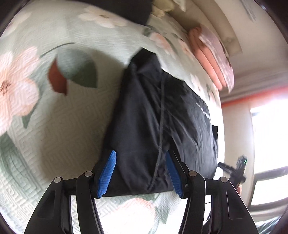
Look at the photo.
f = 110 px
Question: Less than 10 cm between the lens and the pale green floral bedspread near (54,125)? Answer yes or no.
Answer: No.

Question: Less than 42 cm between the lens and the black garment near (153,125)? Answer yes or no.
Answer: Yes.

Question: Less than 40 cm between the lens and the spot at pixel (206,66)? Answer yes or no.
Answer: No.

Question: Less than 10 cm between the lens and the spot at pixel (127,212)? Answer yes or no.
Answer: No.

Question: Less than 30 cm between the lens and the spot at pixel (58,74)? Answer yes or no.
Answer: Yes.

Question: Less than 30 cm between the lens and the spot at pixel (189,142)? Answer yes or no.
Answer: Yes.

